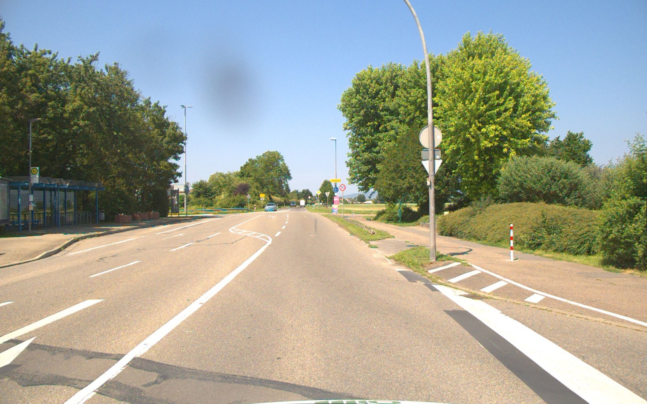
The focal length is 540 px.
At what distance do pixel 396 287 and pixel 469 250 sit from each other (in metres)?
7.66

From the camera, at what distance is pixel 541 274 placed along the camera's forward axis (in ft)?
37.2

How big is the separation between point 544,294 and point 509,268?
311cm

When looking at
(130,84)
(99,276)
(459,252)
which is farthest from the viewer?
(130,84)

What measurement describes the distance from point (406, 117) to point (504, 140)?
1114 centimetres

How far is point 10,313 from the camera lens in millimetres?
7698

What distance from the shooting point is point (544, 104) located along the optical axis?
120ft

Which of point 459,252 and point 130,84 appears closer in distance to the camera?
point 459,252

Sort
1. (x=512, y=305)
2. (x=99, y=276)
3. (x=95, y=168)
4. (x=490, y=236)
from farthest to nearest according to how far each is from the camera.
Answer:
1. (x=95, y=168)
2. (x=490, y=236)
3. (x=99, y=276)
4. (x=512, y=305)

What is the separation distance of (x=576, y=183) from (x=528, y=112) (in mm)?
12640

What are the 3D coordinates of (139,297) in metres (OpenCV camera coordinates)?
(-3.06, 1.52, 8.76)

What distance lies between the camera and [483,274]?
11688mm

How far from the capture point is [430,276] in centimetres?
1177

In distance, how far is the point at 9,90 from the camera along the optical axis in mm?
25948

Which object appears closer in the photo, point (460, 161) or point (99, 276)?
point (99, 276)

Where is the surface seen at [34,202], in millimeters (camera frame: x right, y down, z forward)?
(-17128, 217, 31624)

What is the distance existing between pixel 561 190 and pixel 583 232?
329 inches

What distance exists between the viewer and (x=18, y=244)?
2017 cm

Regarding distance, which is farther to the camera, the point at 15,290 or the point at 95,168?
the point at 95,168

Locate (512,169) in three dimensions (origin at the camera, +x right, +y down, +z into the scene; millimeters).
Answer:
(8437, -1259, 24969)

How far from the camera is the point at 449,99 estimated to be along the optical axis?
132 ft

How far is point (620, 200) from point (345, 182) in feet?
120

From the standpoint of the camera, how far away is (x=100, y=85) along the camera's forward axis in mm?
36045
